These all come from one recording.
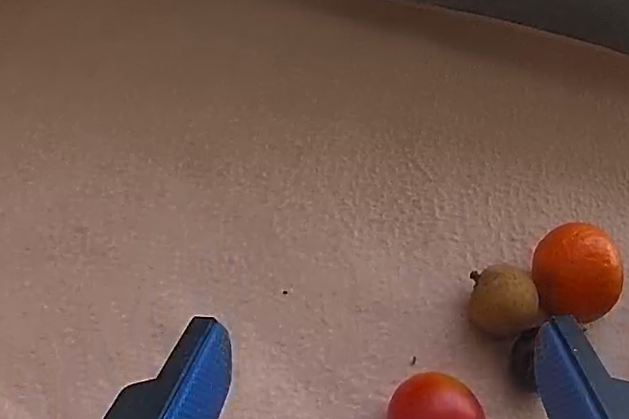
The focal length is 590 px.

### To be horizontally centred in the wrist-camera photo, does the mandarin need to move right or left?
Left.

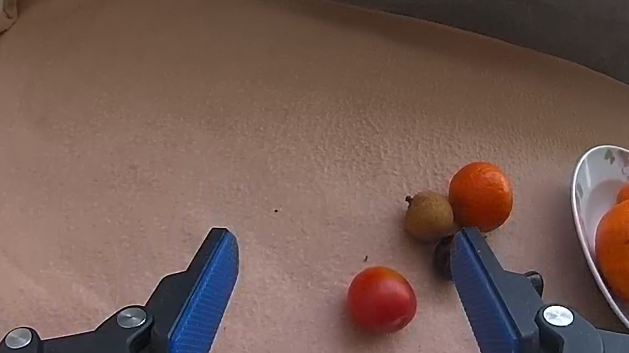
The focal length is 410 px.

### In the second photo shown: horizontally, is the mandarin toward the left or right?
Right.

